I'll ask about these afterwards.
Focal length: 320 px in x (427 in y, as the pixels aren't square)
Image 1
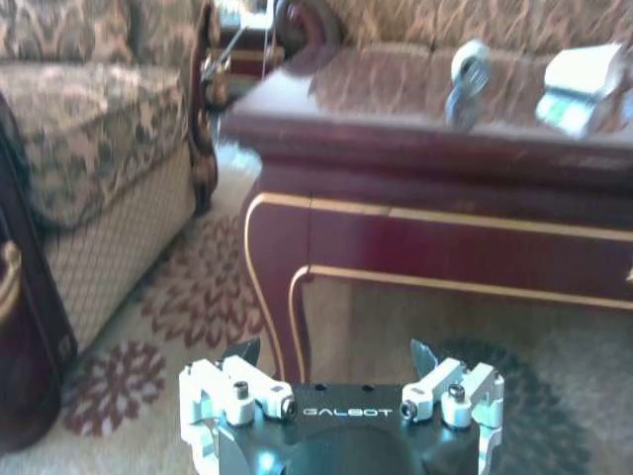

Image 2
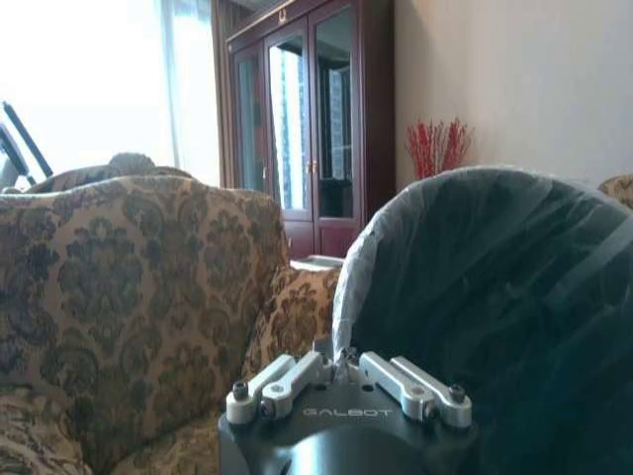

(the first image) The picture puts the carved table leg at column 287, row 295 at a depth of 59.2 centimetres.
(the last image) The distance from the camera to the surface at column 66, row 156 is 244.7 centimetres.
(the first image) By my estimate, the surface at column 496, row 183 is 44.8 centimetres from the camera.
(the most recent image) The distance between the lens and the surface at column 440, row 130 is 215.5 centimetres.
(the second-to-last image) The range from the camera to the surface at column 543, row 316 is 101.7 centimetres.
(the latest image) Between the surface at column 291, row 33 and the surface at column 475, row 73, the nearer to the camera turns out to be the surface at column 475, row 73.
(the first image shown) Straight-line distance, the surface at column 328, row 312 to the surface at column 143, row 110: 66.7 centimetres.
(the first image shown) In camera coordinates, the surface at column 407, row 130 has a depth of 42.5 centimetres.
